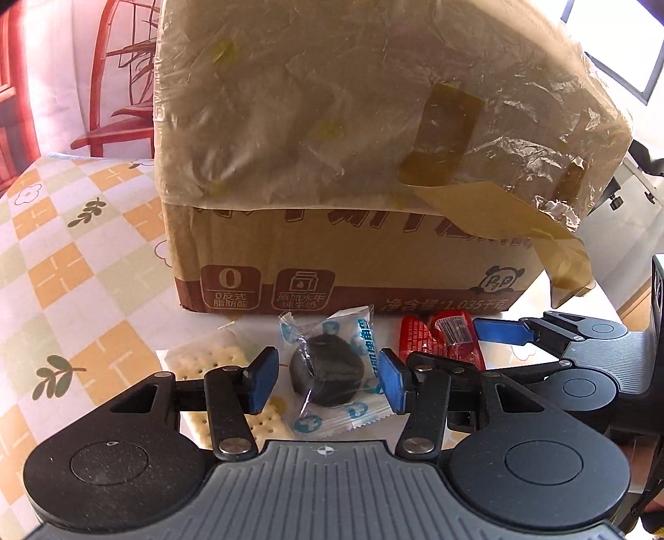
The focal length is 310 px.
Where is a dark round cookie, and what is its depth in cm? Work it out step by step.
Position in the image: (326, 370)
Edge pixels: (295, 351), (357, 390)
Apparent span = √((357 − 295)² + (390 − 351)²) = 73 px
Physical span ≈ 4.4 cm
Distance from the camera = focal length × physical span / apparent span = 310 × 4.4 / 73 = 18.7 cm
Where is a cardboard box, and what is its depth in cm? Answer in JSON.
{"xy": [264, 261], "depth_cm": 16.9}
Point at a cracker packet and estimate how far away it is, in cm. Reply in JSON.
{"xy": [335, 394], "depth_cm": 17.0}
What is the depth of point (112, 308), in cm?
18.5
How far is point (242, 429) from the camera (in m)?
0.067
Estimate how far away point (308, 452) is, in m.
0.059
